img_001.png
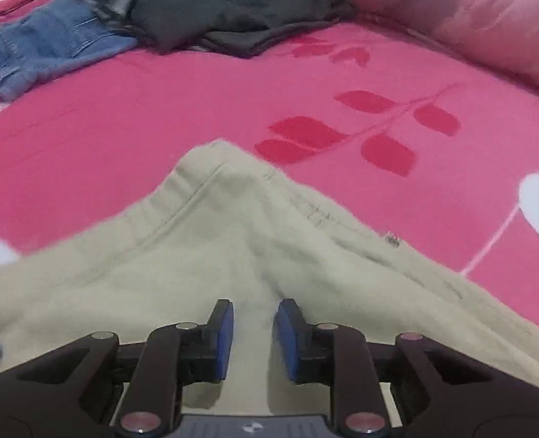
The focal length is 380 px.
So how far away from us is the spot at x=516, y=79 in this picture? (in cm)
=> 42.0 cm
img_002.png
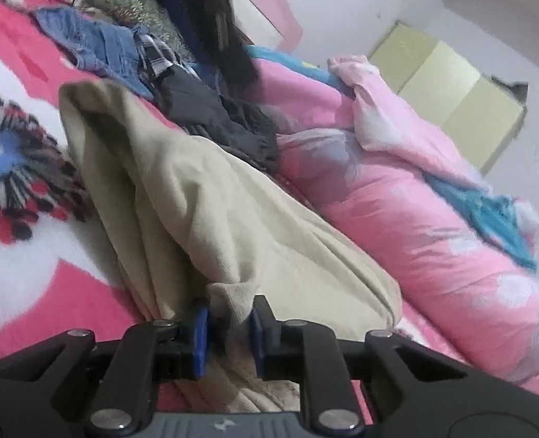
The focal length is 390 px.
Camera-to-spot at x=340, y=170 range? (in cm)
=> 76.5 cm
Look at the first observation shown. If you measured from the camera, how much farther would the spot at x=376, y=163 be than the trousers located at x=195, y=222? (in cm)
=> 12.4 cm
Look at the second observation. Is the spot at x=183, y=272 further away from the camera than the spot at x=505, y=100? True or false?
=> False
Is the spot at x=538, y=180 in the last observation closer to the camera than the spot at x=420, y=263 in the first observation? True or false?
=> False
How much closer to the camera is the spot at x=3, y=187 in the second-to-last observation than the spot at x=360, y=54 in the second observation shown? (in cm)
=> 221.2 cm
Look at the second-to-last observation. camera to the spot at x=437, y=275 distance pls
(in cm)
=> 15.7 cm
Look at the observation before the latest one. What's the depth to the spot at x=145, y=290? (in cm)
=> 13.9 cm
